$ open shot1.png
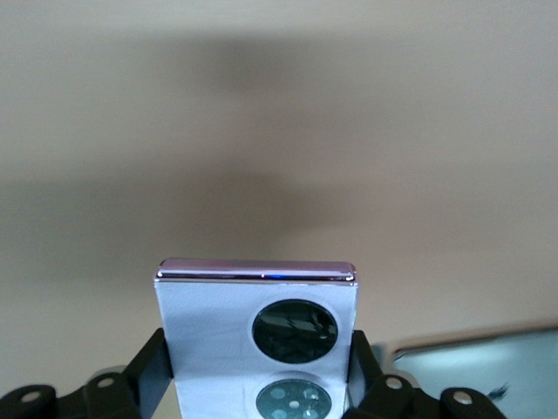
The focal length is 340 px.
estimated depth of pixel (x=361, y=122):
25.2 cm.
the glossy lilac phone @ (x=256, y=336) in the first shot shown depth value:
13.2 cm.
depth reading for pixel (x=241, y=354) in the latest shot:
13.6 cm.
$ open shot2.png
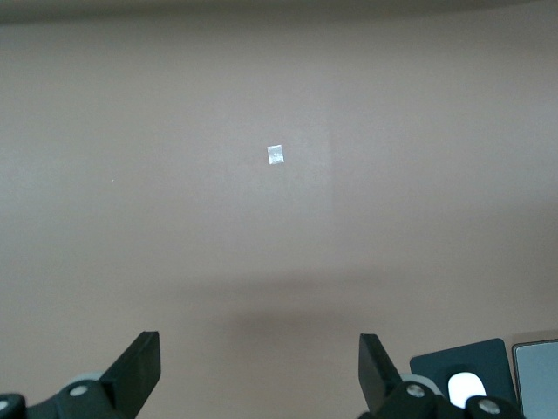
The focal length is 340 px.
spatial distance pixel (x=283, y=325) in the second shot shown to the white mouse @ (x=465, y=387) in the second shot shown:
31.3 cm.
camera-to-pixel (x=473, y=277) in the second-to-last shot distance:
35.5 cm.
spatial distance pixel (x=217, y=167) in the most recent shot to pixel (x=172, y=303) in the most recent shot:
24.4 cm.
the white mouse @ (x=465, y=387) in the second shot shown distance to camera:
54.9 cm.
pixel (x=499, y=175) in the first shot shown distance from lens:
29.2 cm.
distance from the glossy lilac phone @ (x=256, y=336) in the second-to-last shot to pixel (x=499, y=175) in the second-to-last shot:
26.7 cm.
